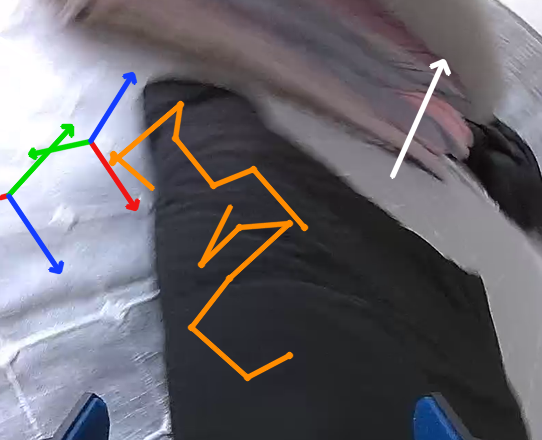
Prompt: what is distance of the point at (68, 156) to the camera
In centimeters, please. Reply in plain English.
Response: Depth: 30.6 cm.

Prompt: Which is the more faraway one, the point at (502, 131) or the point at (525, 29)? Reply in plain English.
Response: That would be the point at (525, 29).

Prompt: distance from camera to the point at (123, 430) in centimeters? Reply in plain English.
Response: It's 17.9 cm away.

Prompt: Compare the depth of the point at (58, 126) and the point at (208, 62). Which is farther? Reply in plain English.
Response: The point at (208, 62) is deeper.

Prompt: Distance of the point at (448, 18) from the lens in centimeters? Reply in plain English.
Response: Around 72.2 cm.

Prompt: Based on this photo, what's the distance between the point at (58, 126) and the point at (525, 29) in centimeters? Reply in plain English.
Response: My estimate is 227.2 cm.

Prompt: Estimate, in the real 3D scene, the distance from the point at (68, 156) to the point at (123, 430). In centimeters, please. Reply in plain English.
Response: Roughly 21.7 cm in a straight line.

